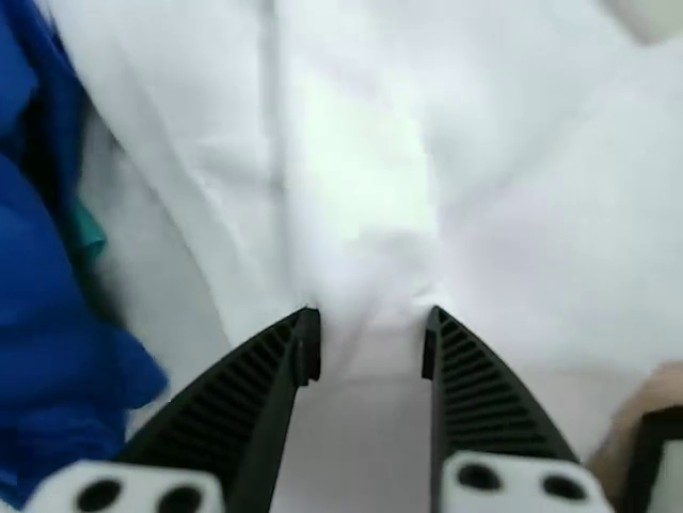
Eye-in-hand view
From the viewpoint of this photo, the point at (106,302) is 181 mm away.
From the viewpoint of this photo, the point at (344,451) is 166 mm away.
From the viewpoint of this photo, the point at (134,44) is 135 mm away.
From the viewpoint of this photo, the point at (112,143) is 157 mm away.
From the viewpoint of this photo, the point at (132,422) is 193 mm away.
From the viewpoint of this photo, the point at (196,142) is 145 mm away.
The estimated depth of the point at (502,292) from the camera is 130 mm.
